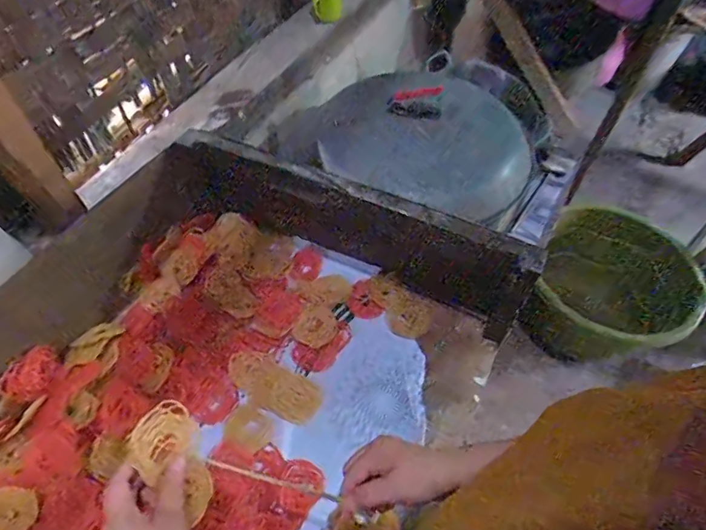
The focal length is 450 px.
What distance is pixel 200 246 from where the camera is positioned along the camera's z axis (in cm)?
71.7

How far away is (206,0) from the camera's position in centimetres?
79.5

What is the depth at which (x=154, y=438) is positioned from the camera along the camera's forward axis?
0.410 m

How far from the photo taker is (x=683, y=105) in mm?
1861

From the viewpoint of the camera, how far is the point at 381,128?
0.993 m

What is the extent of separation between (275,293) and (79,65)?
0.447 meters

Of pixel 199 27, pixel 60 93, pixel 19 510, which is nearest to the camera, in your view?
pixel 19 510

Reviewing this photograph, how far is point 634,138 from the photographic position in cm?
181.6

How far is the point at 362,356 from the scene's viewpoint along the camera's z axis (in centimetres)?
66.0

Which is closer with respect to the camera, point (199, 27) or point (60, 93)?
point (60, 93)

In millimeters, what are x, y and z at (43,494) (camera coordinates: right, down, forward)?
(-360, 267, 527)

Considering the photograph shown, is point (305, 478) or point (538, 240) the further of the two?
point (538, 240)

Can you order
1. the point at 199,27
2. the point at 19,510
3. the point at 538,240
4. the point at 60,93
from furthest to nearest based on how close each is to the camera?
the point at 538,240
the point at 199,27
the point at 60,93
the point at 19,510

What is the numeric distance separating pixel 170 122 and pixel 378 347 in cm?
60.0

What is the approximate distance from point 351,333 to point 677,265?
3.797 ft

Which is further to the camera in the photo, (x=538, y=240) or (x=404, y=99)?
(x=538, y=240)

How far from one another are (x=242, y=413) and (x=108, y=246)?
0.309 metres

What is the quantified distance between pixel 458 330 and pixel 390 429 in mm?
188

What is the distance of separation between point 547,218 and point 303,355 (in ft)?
2.771

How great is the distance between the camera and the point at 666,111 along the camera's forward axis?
179.5cm

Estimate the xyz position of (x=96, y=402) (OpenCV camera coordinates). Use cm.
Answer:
(-33.6, 18.0, 59.4)

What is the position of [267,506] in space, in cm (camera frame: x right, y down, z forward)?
(-10.1, 28.4, 53.4)

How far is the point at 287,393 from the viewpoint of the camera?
2.056 ft
